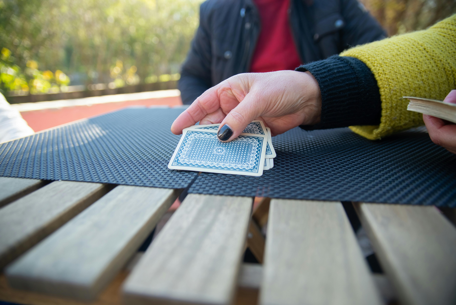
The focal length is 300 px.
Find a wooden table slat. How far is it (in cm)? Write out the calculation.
Pixel: (92, 244)
Edge pixels: (17, 288), (173, 189)
Size in the image = √((173 − 17)² + (288 − 189)²) = 185 px
Physical size ≈ 11.5 cm
Depth = focal length × physical size / size in the image = 300 × 11.5 / 185 = 18.6 cm
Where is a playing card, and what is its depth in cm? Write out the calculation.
Pixel: (220, 153)
Edge pixels: (174, 151), (264, 155)
Size in the image = √((264 − 174)² + (155 − 151)²) = 90 px
Physical size ≈ 9.0 cm
Depth = focal length × physical size / size in the image = 300 × 9.0 / 90 = 30.0 cm
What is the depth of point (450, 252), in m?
0.18
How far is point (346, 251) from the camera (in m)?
0.18
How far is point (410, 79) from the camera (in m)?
0.32
